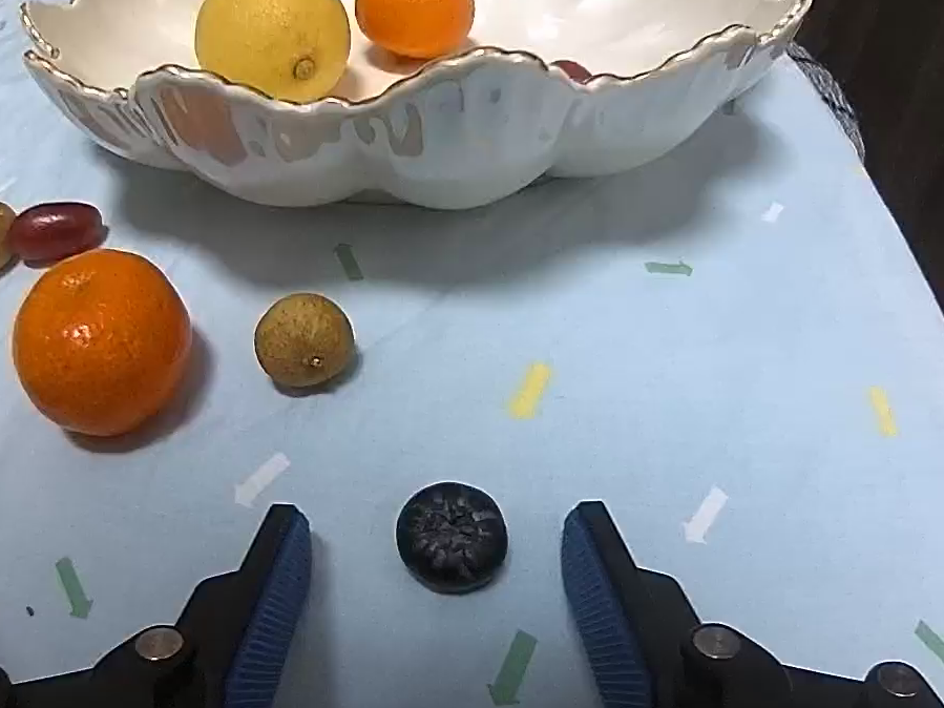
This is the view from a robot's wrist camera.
2 in wide hole, the blueberry seen at (452, 534) pass or not
Answer in JSON.
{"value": true}
distance camera the blueberry seen at (452, 534)
Use inches. No need to be exact. Answer in JSON.
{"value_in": 5}
Find the depth of the small orange seen at (415, 8). Use inches. No need to be exact. Answer in JSON.
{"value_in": 8}
